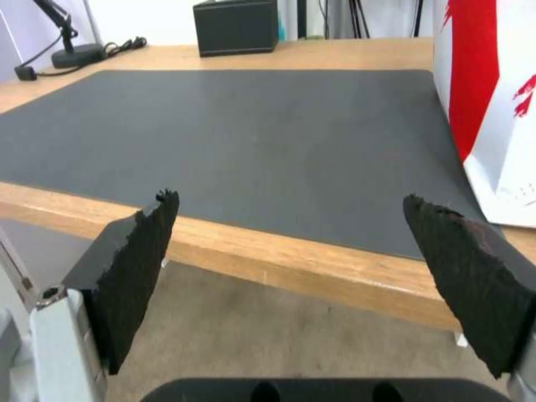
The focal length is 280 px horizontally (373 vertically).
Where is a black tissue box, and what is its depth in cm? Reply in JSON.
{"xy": [235, 25], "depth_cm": 69.3}
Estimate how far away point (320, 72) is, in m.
0.579
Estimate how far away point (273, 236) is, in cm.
27.0
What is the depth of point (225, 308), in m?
1.181
